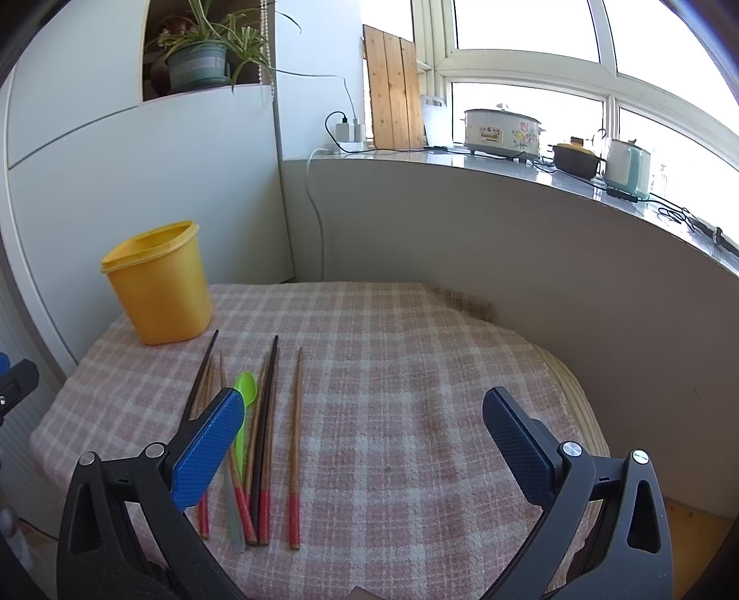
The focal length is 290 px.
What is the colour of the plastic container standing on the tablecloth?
Yellow
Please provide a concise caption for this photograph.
Robot grippers facing utensils on a table
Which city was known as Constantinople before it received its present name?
Istanbul
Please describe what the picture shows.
Two black gripper fingers with blue pads extend over a checked cloth holding chopsticks, a green spoon and a yellow container, with kitchen appliances on a windowsill behind.
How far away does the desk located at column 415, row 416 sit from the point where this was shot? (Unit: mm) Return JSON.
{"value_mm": 243}
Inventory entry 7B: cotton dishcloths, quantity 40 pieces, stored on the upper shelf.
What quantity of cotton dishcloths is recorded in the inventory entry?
40 pieces
